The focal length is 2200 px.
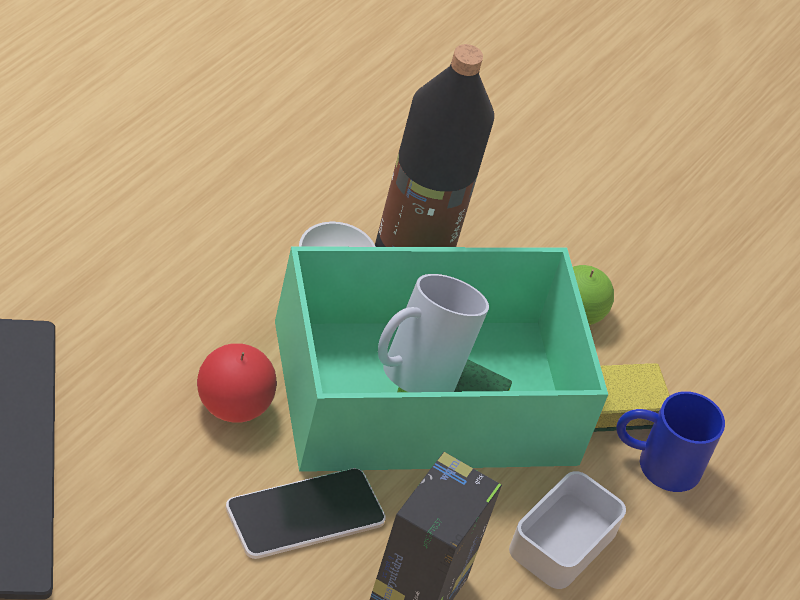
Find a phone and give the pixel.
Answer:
(304, 513)

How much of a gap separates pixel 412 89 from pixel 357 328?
15.67 inches

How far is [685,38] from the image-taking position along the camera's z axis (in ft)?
9.198

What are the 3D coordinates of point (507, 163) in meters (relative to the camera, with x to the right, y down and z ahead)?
(0.127, -0.161, 2.591)

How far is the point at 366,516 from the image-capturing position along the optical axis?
7.228 ft

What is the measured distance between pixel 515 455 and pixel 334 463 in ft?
0.625

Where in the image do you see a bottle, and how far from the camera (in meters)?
(439, 157), 2.281 meters

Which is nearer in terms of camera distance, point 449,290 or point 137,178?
point 449,290

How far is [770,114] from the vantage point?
8.978 feet

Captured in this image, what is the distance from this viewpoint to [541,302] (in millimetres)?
2401

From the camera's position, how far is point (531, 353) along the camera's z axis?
2.396 metres

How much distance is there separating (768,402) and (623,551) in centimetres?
28.6

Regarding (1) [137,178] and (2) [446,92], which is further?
(1) [137,178]

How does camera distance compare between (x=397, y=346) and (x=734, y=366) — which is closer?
(x=397, y=346)

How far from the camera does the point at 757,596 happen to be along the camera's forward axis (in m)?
2.238

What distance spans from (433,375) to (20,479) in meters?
0.424

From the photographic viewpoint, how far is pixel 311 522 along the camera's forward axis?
2186 millimetres

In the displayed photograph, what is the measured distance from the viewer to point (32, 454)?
2.173 m

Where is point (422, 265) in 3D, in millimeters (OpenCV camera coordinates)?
(24, -36, 2321)
